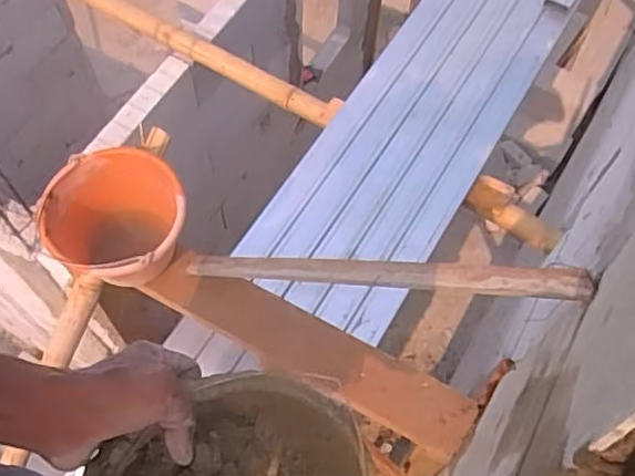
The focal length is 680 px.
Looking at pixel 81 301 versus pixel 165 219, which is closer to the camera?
pixel 165 219

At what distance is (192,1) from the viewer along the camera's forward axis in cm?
252.6

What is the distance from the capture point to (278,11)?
219.7cm

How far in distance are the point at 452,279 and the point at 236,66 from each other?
1163 millimetres

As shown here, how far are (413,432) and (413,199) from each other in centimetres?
65.7

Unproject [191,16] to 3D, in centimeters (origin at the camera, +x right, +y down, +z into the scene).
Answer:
(-49.5, -87.0, 264.5)

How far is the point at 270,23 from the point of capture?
2207 millimetres

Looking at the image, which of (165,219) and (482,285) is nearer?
(482,285)

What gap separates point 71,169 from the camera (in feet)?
3.928

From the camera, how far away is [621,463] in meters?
0.633

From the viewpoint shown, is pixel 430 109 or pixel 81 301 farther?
pixel 430 109

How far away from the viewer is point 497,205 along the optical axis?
1580mm

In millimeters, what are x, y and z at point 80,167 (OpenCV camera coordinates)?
(-420, -125, 1195)

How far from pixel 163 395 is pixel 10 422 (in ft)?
0.317

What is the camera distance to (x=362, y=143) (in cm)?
168.9

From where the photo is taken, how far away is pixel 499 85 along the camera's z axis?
1724mm

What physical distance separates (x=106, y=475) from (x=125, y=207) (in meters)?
0.850

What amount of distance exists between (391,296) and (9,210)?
3.098 ft

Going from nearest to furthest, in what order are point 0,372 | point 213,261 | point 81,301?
point 0,372, point 213,261, point 81,301

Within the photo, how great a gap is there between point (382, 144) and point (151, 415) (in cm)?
130.0

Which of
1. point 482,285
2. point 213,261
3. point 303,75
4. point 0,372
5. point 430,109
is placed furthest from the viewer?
point 303,75

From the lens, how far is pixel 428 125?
1.689 m

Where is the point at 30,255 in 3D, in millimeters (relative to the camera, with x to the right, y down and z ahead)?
(-708, 42, 1666)
